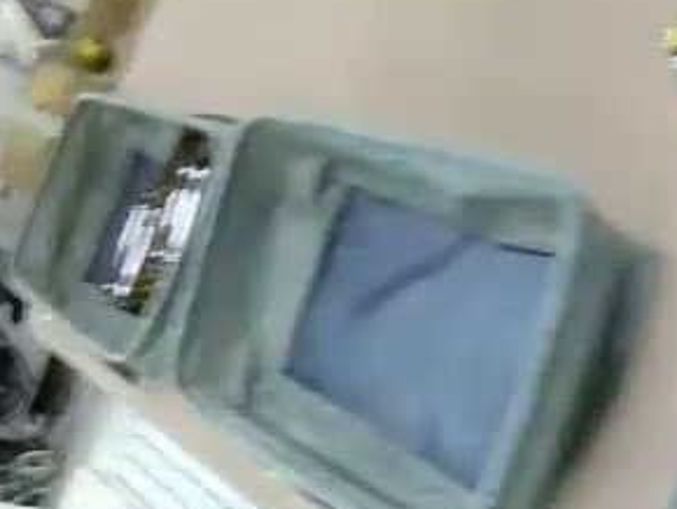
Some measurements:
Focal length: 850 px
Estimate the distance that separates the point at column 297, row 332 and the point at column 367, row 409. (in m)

~0.10 metres.

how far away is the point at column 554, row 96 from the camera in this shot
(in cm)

~58 centimetres.

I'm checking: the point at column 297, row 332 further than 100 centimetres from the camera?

No.

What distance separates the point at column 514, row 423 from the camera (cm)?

~42 centimetres.

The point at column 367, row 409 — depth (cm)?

~59 centimetres.

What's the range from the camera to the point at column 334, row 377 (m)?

~0.62 metres.

